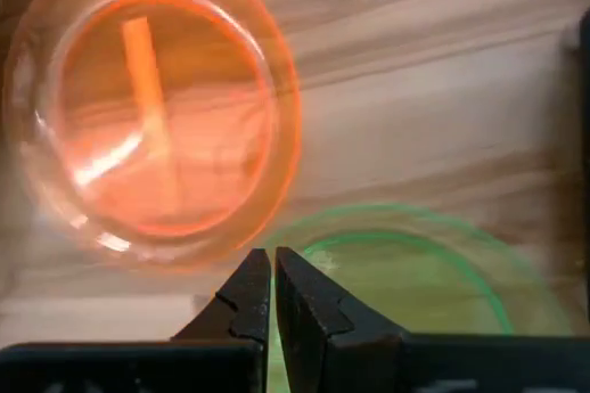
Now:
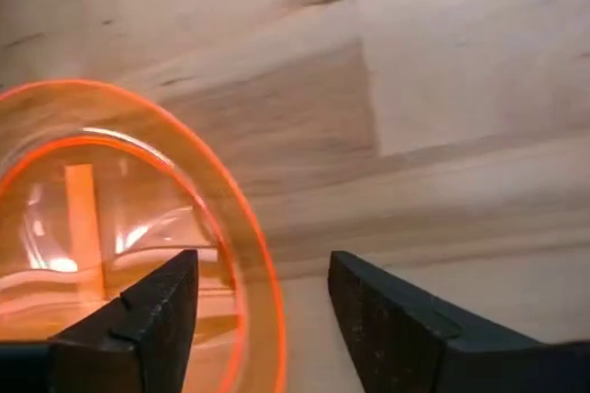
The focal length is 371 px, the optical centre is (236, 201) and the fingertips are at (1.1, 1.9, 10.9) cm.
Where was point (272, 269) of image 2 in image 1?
[296, 84]
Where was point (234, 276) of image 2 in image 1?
[269, 92]
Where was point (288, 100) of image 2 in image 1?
out of view
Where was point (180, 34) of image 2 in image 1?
out of view
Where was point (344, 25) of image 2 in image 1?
out of view
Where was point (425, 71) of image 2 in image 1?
out of view
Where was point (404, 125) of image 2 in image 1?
out of view
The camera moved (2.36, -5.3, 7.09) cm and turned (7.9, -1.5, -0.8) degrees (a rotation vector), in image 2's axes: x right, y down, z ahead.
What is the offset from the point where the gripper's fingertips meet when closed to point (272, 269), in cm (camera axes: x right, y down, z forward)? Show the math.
Same point in image 1: (296, 84)
Lens distortion: small
Without the rotation = (296, 84) rotated by (-7.9, 1.5, 0.8) degrees = (305, 139)
Parallax in y = 139 - 269 = -130 px
Pixels from centre = 139 - 201 = -62 px
Depth = (focal length · move down - pixels from centre · move ahead) / parallax = (371 · (-5.3) - (-62) · 7.09) / (-130) = (-1966.3 - (-439.58)) / (-130) = -1526.72 / (-130) = 11.7 cm
Right of the camera = (x - centre x) · depth / focal length = (272 - 236) · 11.7 / 371 = 1.1 cm
Down from the camera = (y - centre y) · depth / focal length = (269 - 201) · 11.7 / 371 = 2.1 cm
From the fingertips = (right, down, depth) - fingertips = (1.1, 2.1, 11.7) - (1.1, 1.9, 10.9) = (0.0, 0.2, 0.8) cm
Would closing now pinch that exact spot? maybe
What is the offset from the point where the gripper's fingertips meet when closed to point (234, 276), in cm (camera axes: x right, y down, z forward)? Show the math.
Same point in image 1: (269, 92)
Lens distortion: small
Without the rotation = (269, 92) rotated by (-7.9, 1.5, 0.8) degrees = (279, 146)
Parallax in y = 146 - 276 = -130 px
Pixels from centre = 146 - 201 = -55 px
Depth = (focal length · move down - pixels from centre · move ahead) / parallax = (371 · (-5.3) - (-55) · 7.09) / (-130) = (-1966.3 - (-389.95)) / (-130) = -1576.35 / (-130) = 12.1 cm
Right of the camera = (x - centre x) · depth / focal length = (234 - 236) · 12.1 / 371 = -0.1 cm
Down from the camera = (y - centre y) · depth / focal length = (276 - 201) · 12.1 / 371 = 2.4 cm
From the fingertips = (right, down, depth) - fingertips = (-0.1, 2.4, 12.1) - (1.1, 1.9, 10.9) = (-1.2, 0.5, 1.2) cm
Would closing now pinch that exact spot? maybe
